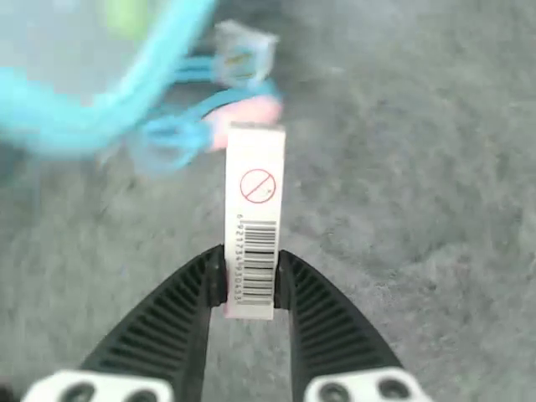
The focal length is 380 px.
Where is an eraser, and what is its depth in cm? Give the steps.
Location: (253, 210)
Endpoints: (246, 318), (256, 125)
Apparent size = √((256 - 246)² + (318 - 125)²) = 193 px
Actual size ≈ 6.5 cm
Depth = focal length · actual size / apparent size = 380 · 6.5 / 193 = 12.8 cm
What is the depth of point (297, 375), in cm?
8.2
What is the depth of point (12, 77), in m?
0.194
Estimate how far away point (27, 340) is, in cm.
22.6
